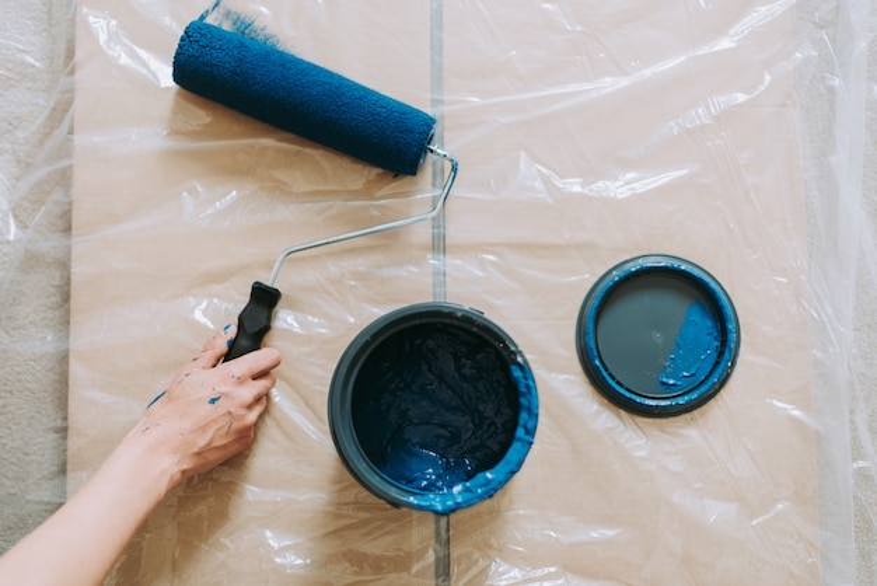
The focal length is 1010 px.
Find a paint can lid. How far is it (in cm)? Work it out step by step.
Location: (657, 335)
Endpoints: (584, 300), (732, 370)
Apparent size = sqrt((732 - 584)**2 + (370 - 300)**2) = 164 px
Physical size ~ 14.6 cm
Depth = focal length * physical size / apparent size = 1010 * 14.6 / 164 = 89.9 cm
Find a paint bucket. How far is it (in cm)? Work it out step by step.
Location: (432, 407)
Endpoints: (390, 314), (477, 502)
Apparent size = sqrt((477 - 390)**2 + (502 - 314)**2) = 207 px
Physical size ~ 17.7 cm
Depth = focal length * physical size / apparent size = 1010 * 17.7 / 207 = 86.4 cm
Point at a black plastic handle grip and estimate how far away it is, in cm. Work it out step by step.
Location: (254, 320)
Endpoints: (233, 359), (269, 286)
Apparent size = sqrt((269 - 233)**2 + (359 - 286)**2) = 81 px
Physical size ~ 7.2 cm
Depth = focal length * physical size / apparent size = 1010 * 7.2 / 81 = 89.8 cm
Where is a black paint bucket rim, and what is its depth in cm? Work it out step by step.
Location: (362, 459)
Endpoints: (362, 330), (499, 489)
Apparent size = sqrt((499 - 362)**2 + (489 - 330)**2) = 210 px
Physical size ~ 17.0 cm
Depth = focal length * physical size / apparent size = 1010 * 17.0 / 210 = 81.8 cm
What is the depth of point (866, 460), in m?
0.996
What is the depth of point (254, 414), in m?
0.876
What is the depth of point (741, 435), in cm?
90.2
